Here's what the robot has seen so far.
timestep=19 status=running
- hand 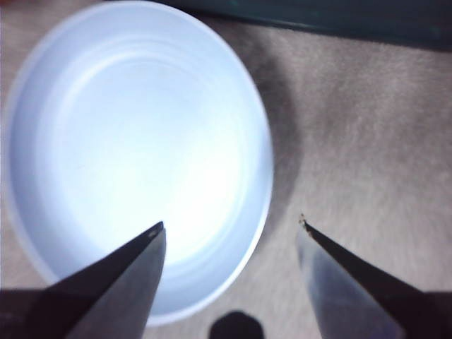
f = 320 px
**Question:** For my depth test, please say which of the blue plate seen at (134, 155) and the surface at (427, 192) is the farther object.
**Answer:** the blue plate seen at (134, 155)

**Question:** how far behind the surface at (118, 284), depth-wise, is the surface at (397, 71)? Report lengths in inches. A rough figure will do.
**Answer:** 3 in

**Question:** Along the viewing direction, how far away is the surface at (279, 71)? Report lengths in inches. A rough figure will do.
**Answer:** 8 in

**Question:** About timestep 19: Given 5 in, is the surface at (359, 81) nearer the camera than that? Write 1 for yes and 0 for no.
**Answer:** 0

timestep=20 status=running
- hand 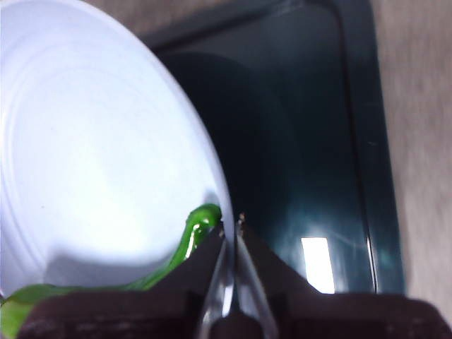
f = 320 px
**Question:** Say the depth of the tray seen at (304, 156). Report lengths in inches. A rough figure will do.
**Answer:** 6 in

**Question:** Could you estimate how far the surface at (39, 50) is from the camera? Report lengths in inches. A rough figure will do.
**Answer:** 6 in

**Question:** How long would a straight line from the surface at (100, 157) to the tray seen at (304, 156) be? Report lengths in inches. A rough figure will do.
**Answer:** 4 in

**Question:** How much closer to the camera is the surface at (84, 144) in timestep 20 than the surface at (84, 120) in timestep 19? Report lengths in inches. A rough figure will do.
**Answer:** 3 in

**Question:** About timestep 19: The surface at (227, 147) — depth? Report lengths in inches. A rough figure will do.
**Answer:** 8 in

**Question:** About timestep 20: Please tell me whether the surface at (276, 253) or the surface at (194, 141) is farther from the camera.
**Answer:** the surface at (276, 253)

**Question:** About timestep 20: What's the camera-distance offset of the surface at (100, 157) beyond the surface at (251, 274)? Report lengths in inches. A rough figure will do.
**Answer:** 3 in

